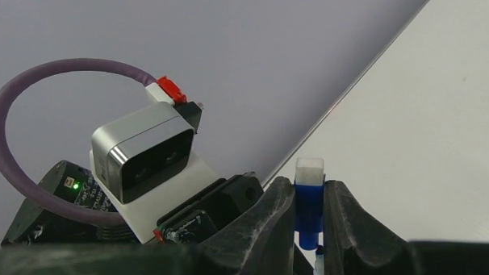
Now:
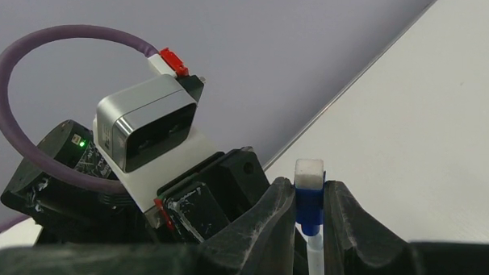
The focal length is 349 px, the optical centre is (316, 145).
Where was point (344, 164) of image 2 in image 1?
[349, 167]
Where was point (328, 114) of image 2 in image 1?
[330, 118]
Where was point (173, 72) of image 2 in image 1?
moved
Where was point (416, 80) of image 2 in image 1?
[417, 78]
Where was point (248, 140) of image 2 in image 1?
[251, 149]
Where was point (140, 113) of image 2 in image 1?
moved
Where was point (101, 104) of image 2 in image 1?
moved
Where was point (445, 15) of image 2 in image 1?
[443, 10]
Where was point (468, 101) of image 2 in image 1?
[472, 96]
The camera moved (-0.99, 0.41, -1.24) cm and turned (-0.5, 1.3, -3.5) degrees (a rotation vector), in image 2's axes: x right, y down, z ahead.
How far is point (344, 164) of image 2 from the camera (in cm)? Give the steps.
Match in image 1: (349, 167)
Lens distortion: small
Corrected for the turn = (349, 167) rotated by (0.5, -1.3, 3.5) degrees = (340, 166)
Disparity in x = 340 - 344 = -4 px, too small to triangulate
Estimated depth ≈ 58.8 cm
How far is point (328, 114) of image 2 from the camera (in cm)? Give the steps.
Match in image 1: (330, 118)
Lens distortion: small
Corrected for the turn = (330, 118) rotated by (0.5, -1.3, 3.5) degrees = (324, 116)
Disparity in x = 324 - 328 = -4 px, too small to triangulate
Estimated depth ≈ 68.3 cm
